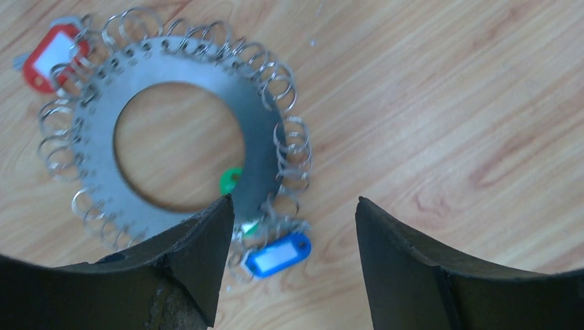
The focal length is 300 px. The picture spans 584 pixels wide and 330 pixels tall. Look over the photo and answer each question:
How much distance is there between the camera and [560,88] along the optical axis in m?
0.19

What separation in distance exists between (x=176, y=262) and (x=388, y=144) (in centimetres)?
15.8

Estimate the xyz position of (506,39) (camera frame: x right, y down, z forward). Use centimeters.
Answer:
(13.2, -8.1, 18.6)

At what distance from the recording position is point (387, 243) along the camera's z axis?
10.0cm

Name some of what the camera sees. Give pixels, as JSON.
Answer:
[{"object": "keyring", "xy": [172, 62]}]

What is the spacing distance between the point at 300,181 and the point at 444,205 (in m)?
0.10

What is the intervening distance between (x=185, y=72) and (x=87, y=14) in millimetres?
68

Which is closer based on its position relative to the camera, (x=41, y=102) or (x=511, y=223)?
(x=41, y=102)

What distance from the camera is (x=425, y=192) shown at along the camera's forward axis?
20.7cm

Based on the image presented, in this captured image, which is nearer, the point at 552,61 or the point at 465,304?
the point at 465,304

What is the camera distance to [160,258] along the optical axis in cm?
7.5

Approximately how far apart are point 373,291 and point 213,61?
156mm

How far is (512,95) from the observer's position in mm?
193

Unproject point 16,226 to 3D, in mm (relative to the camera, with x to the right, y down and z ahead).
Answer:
(-200, 42, 209)

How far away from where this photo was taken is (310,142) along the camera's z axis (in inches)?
7.83

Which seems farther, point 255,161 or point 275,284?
point 275,284

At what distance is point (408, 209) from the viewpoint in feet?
0.69

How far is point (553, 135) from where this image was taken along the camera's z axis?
199mm
